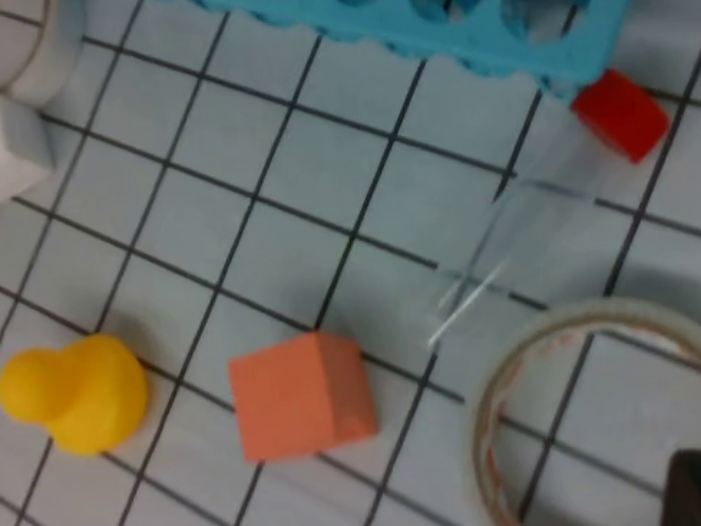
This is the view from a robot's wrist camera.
Q1. Estimate how far pixel <80, 433> lies from pixel <222, 146> in the physical scene.
A1. Roughly 135 mm in a straight line.

Q2. How far into the scene is pixel <80, 433>, counting from the camera?
A2. About 354 mm.

Q3. Length of the straight line joining pixel <690, 510> and pixel <154, 93>?
A3. That's roughly 352 mm.

Q4. the depth at pixel <86, 39>?
A4. I'd estimate 431 mm.

